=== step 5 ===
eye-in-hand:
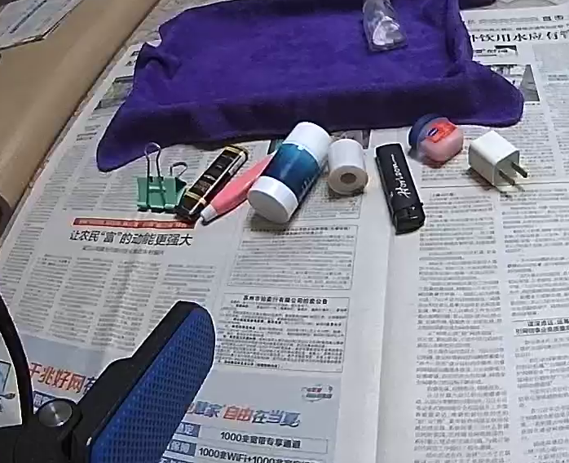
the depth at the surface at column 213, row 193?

approximately 41.3 centimetres

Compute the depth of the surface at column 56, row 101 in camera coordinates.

approximately 55.5 centimetres

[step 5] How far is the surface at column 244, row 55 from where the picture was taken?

approximately 53.8 centimetres

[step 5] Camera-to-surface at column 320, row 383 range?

approximately 29.4 centimetres

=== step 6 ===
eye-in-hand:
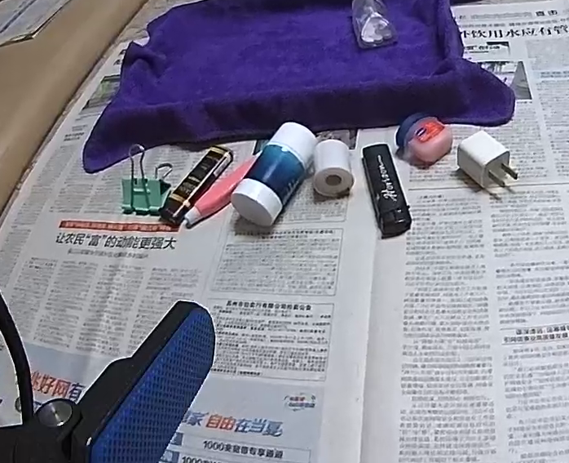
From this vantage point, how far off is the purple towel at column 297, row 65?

approximately 48.2 centimetres

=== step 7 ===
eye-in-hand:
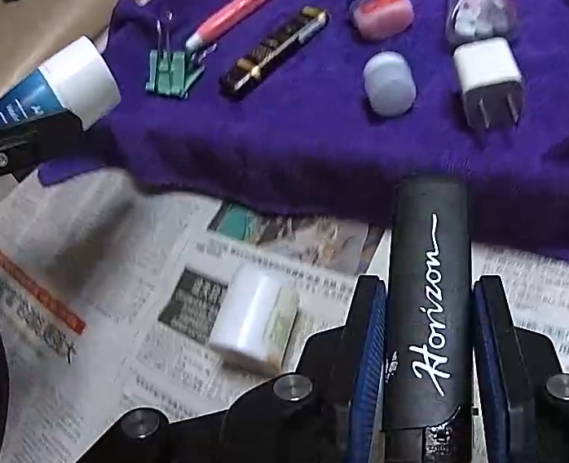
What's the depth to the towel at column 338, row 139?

approximately 19.7 centimetres

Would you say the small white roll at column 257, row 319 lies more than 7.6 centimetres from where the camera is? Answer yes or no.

yes

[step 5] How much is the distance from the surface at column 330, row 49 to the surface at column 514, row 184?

approximately 25.8 centimetres

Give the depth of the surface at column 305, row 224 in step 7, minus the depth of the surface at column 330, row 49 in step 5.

-27.6 centimetres

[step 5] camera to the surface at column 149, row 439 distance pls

approximately 8.9 centimetres

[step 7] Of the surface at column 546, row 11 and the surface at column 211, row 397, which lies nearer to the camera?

the surface at column 211, row 397

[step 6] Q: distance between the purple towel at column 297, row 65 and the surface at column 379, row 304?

approximately 27.7 centimetres

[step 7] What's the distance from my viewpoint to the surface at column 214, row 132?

approximately 22.9 centimetres

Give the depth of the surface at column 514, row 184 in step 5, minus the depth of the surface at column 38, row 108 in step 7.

15.3 centimetres

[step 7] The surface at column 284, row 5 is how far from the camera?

approximately 33.5 centimetres

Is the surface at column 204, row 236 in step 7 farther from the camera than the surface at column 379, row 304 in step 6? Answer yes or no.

no

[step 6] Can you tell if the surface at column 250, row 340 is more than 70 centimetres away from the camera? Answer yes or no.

no

